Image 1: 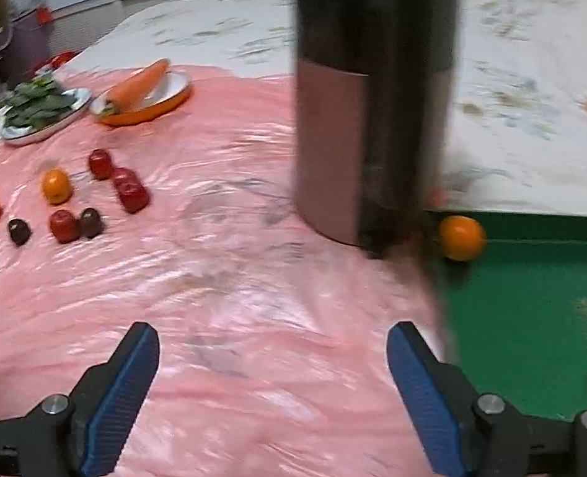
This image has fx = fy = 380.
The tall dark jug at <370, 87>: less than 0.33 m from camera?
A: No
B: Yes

B

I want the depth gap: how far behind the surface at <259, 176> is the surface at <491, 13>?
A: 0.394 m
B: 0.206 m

A

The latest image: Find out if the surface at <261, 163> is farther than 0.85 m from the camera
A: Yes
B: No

B

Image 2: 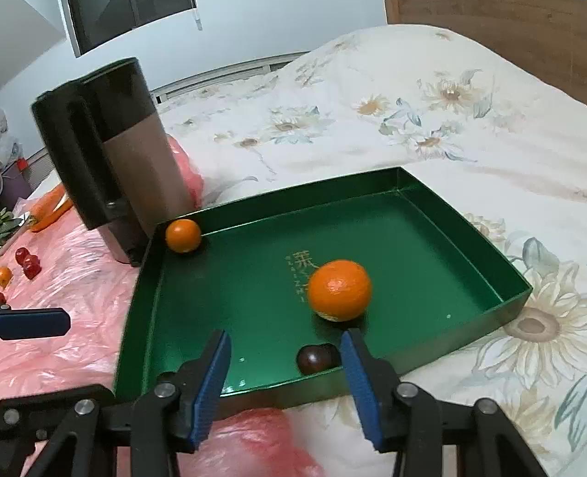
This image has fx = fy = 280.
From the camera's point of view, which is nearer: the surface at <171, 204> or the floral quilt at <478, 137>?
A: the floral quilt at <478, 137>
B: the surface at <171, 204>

B

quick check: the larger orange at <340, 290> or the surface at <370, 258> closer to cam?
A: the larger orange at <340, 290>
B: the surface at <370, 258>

A

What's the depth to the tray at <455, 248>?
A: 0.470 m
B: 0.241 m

B

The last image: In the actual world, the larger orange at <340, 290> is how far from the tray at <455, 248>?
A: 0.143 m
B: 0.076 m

A

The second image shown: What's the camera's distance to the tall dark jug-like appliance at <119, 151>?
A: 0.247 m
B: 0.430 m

A

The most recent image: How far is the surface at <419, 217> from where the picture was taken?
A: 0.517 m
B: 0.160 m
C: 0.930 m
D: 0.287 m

D

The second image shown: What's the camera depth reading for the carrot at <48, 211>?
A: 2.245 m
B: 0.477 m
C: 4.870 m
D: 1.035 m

B

